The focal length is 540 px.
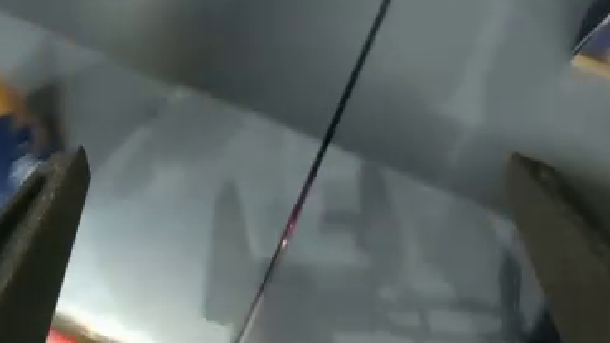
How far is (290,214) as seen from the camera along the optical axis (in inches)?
10.39

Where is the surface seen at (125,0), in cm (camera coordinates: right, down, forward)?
(-10.1, -9.6, 30.0)

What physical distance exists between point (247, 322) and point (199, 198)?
0.064 metres

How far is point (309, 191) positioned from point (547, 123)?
0.431 ft

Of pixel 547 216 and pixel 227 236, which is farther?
pixel 227 236

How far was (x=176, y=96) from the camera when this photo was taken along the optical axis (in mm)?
281

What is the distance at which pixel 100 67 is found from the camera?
0.930 ft

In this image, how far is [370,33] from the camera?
0.304m

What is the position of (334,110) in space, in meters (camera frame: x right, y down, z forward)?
(0.015, -0.032, 0.286)

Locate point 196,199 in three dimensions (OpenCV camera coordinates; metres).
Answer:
(-0.053, 0.014, 0.262)

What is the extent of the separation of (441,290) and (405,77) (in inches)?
4.48

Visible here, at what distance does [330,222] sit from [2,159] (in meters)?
0.146

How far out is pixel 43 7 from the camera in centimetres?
29.4

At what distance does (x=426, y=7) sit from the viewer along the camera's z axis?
31.4 centimetres

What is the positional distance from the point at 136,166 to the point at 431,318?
0.159 meters

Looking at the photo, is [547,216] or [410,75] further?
[410,75]

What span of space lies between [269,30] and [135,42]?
0.241 feet

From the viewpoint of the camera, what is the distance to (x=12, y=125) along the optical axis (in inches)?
7.65

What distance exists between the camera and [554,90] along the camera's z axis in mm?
301

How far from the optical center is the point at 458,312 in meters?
0.257
